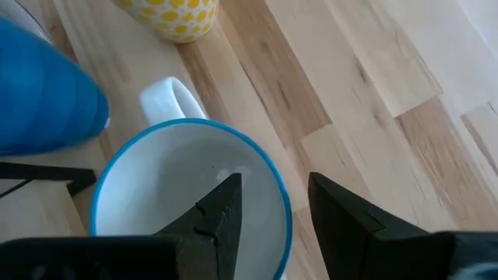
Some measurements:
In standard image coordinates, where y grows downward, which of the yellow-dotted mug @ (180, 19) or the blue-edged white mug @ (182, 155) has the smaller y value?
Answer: The yellow-dotted mug
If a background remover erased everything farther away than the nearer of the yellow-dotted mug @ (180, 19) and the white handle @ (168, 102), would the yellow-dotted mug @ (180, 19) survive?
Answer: No
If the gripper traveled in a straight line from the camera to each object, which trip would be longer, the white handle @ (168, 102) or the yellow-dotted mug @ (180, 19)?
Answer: The yellow-dotted mug
